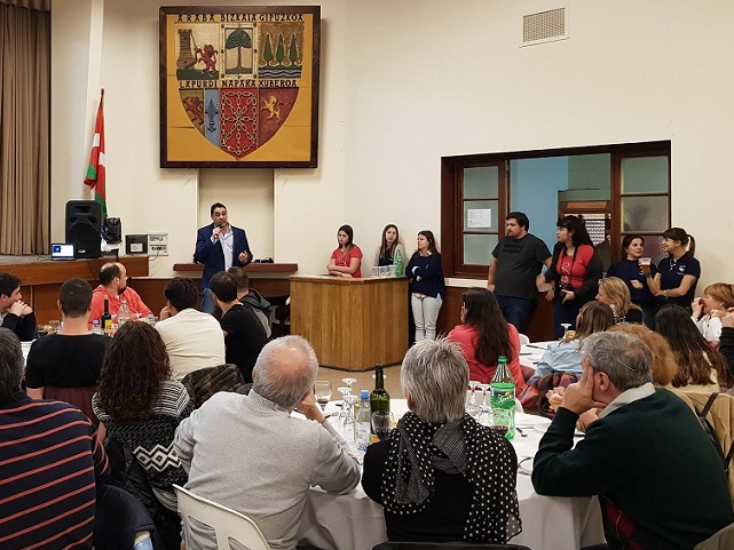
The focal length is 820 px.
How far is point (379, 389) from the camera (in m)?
3.33
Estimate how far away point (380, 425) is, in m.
3.11
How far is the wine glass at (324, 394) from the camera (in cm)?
349.0
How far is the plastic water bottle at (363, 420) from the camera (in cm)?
323.8
